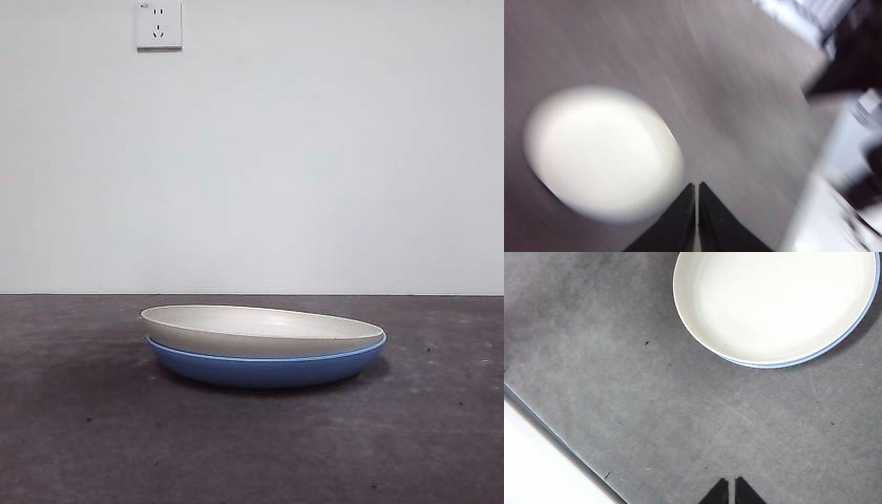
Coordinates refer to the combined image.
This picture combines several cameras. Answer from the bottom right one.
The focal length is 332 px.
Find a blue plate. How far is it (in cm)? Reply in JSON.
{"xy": [874, 283], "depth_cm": 30.8}
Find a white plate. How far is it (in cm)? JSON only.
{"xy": [775, 292], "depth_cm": 35.8}
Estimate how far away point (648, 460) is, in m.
0.358
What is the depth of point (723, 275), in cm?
38.3
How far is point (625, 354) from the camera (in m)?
0.401
